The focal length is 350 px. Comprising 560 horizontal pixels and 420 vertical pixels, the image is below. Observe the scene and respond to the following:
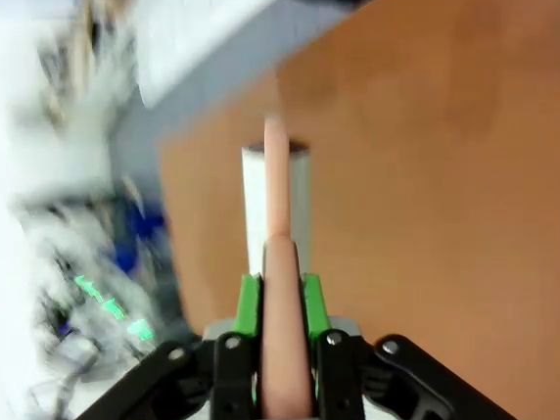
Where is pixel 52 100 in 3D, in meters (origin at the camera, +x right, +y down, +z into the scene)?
(-3.069, -1.482, 3.927)

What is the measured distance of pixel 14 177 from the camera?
12.120ft

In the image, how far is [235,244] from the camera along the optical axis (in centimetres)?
74.5

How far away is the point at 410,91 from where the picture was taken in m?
0.38

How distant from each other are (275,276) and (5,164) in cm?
498.8

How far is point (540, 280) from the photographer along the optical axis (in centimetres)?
28.9

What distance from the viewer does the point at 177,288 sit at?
1.96 metres

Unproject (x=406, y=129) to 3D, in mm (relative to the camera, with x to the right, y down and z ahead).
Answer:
(151, -96, 398)

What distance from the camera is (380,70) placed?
41.0 centimetres

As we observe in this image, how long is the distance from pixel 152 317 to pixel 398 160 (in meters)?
1.77

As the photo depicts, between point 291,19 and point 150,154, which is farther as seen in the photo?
point 150,154

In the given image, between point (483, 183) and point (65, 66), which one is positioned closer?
point (483, 183)

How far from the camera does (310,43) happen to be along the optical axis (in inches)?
19.45

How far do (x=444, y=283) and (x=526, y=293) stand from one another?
0.10 metres

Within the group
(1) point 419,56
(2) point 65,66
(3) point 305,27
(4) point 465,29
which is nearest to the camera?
(4) point 465,29

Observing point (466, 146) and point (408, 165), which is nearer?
point (466, 146)

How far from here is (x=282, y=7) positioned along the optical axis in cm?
178.6

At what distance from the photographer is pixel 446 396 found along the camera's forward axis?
8.0 centimetres

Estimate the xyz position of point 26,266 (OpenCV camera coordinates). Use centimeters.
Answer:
(-334.9, 73.3, 380.1)

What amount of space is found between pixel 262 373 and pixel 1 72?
5137 millimetres

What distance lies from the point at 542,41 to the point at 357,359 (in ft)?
1.13

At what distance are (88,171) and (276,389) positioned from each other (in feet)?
17.20

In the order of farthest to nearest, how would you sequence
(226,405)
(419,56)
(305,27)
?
(305,27)
(419,56)
(226,405)
